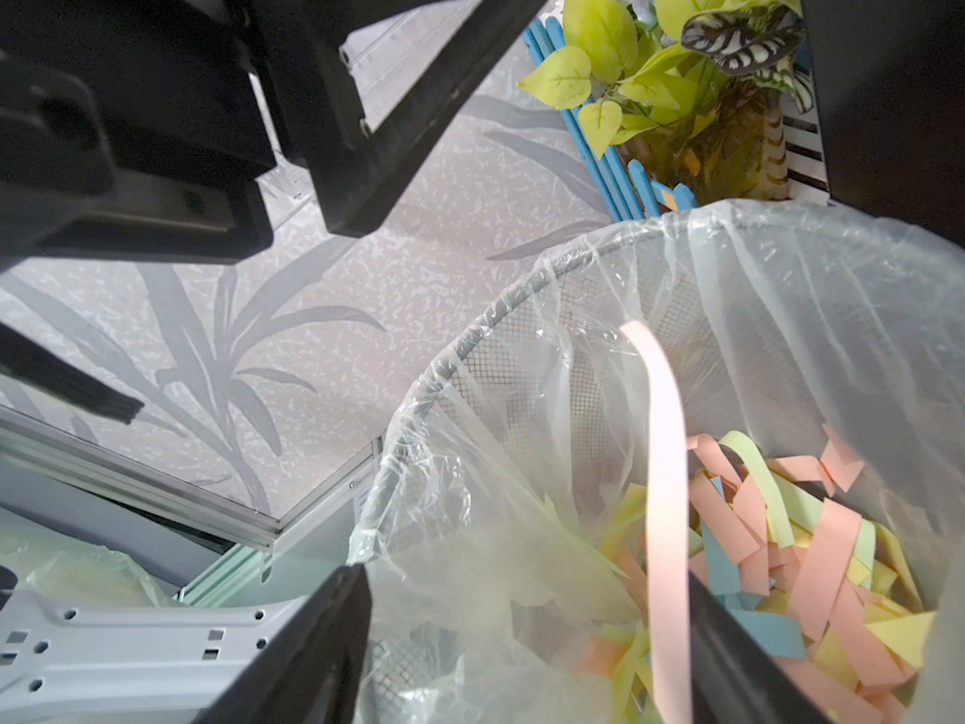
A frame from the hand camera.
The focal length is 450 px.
Q: How far in front of the end effector tip, along its axis, is the sticky note at [737, 440]?
A: about 174 mm
Q: side-to-side offset of the pink note at [821, 576] from fingertips
A: right 182 mm
Q: The gripper needs to line up with the sticky note at [737, 440]; what side-to-side move does that take?
A: right 151 mm
Q: how far in front of the tool tip is the pink note at [821, 576], along the approach
A: about 112 mm
